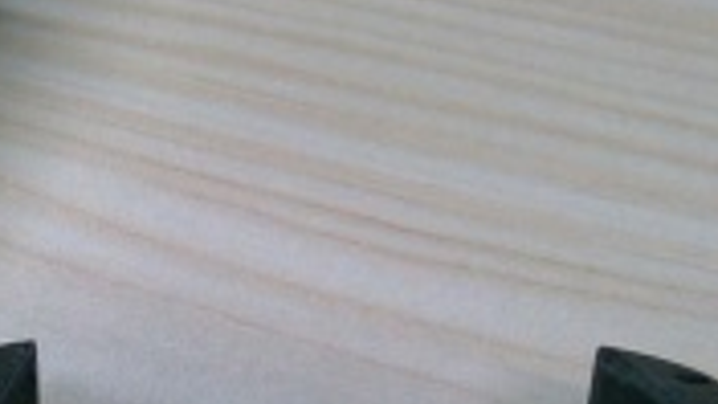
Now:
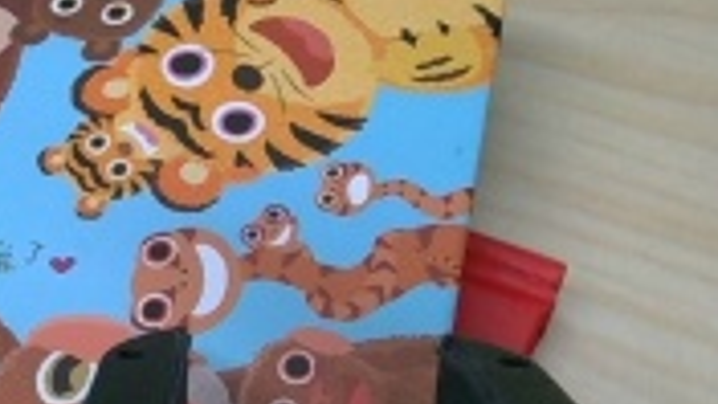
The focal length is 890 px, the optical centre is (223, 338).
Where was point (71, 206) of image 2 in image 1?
out of view
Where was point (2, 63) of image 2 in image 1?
out of view
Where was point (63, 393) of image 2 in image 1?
out of view
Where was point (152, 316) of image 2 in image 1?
out of view
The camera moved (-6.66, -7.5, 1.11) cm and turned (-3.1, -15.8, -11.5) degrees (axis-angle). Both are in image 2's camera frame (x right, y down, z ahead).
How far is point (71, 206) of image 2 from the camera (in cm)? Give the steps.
Same point in image 1: out of view, so can't triangulate
Depth ≈ 13.5 cm
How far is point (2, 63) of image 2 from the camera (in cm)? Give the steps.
Same point in image 1: out of view, so can't triangulate
Depth ≈ 15.7 cm
